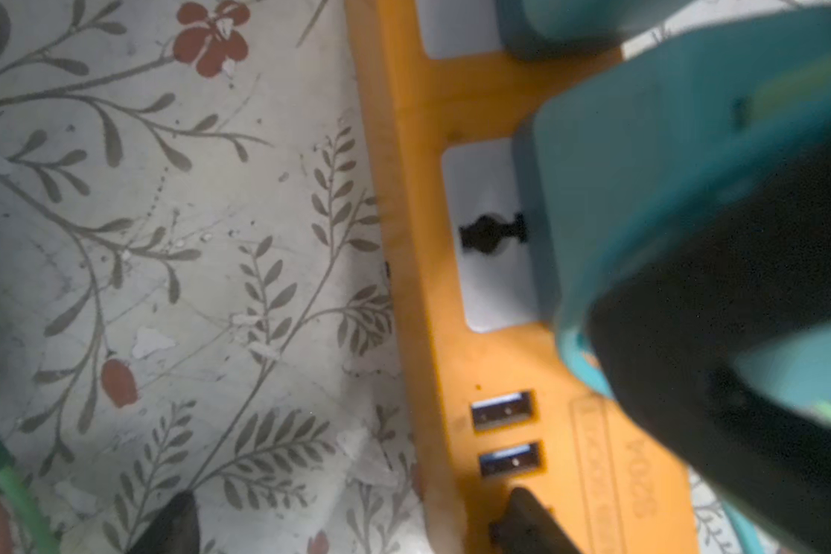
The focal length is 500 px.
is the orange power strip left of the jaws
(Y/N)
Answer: N
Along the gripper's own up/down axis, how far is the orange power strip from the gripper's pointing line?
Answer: In the end effector frame, the vertical misalignment between the approach axis and the orange power strip is 0.2 inches up.
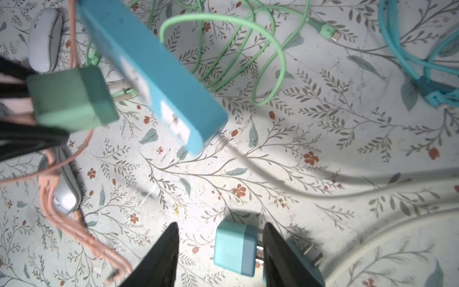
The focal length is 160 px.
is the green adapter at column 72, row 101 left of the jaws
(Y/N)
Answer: Y
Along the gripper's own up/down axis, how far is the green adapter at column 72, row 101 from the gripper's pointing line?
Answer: In the end effector frame, the vertical misalignment between the approach axis and the green adapter at column 72, row 101 is 2.5 inches up.
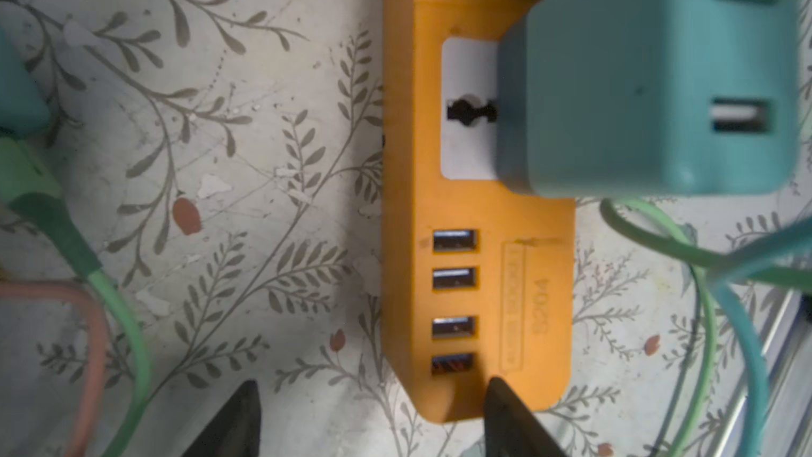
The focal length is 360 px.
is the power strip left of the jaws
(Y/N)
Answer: N
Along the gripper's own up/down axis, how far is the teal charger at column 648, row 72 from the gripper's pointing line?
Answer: In the end effector frame, the vertical misalignment between the approach axis and the teal charger at column 648, row 72 is 3.1 inches up.
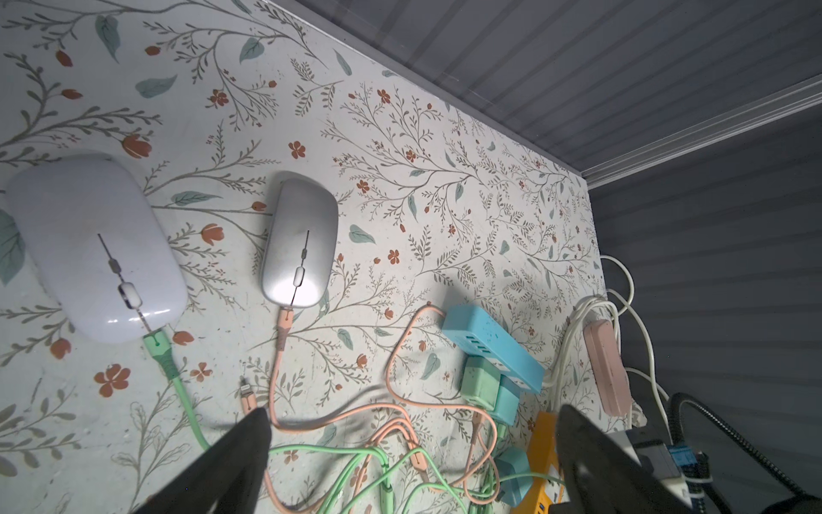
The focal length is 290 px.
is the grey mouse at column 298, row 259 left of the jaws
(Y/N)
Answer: Y
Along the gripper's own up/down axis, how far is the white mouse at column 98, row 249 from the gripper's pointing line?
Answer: In the end effector frame, the vertical misalignment between the approach axis and the white mouse at column 98, row 249 is 0.6 inches up.
